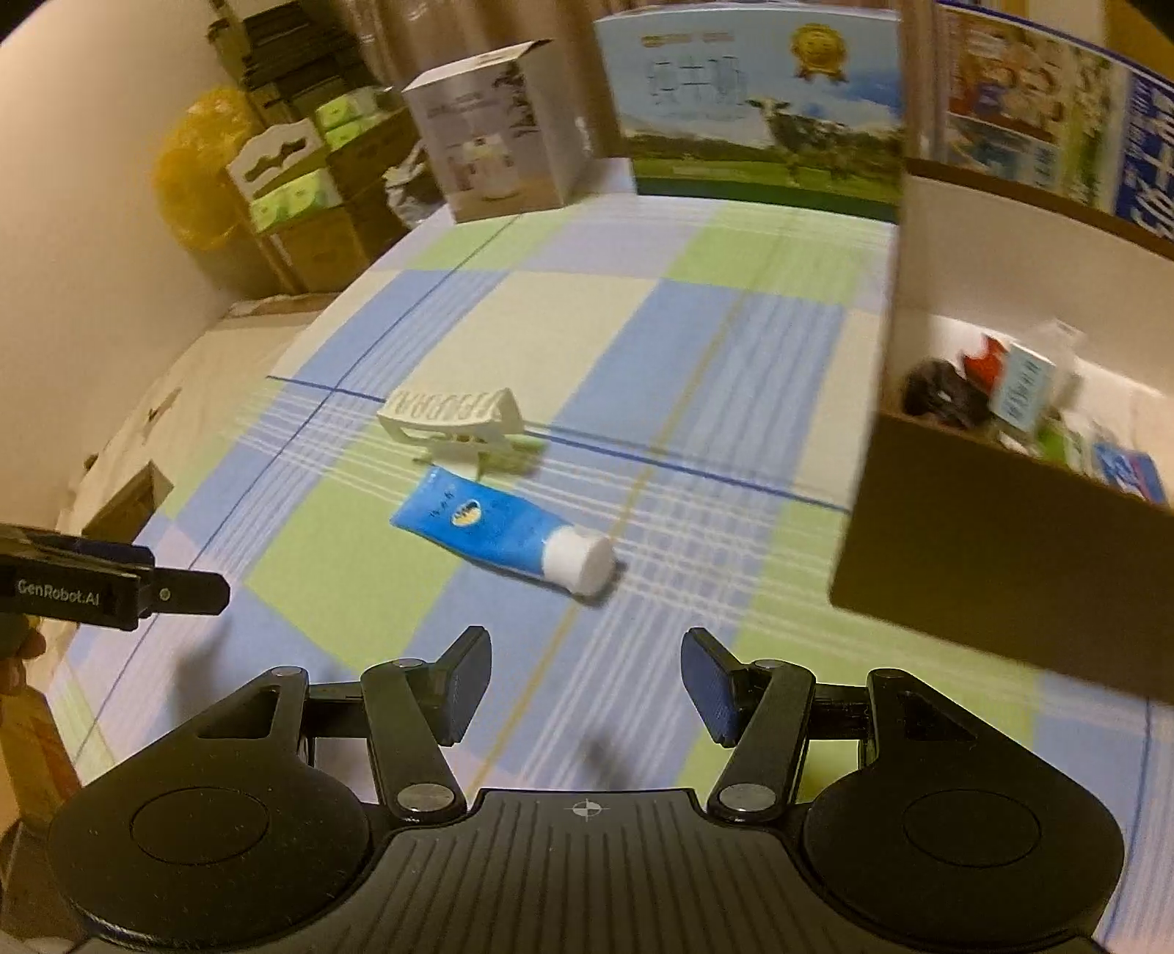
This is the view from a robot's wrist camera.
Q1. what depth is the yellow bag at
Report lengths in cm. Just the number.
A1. 97.6

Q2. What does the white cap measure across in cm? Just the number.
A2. 3.3

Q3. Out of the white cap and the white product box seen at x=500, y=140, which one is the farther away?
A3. white product box

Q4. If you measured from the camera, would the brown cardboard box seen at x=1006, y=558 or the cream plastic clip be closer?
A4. brown cardboard box

